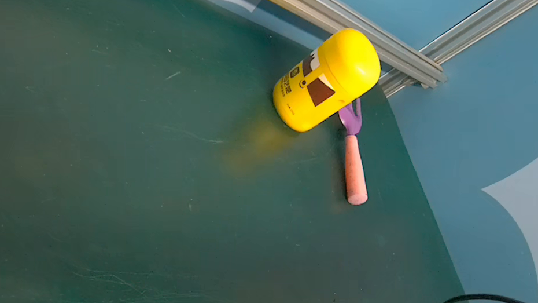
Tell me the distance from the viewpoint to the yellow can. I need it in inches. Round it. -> around 16 in
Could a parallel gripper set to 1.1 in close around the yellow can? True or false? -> false
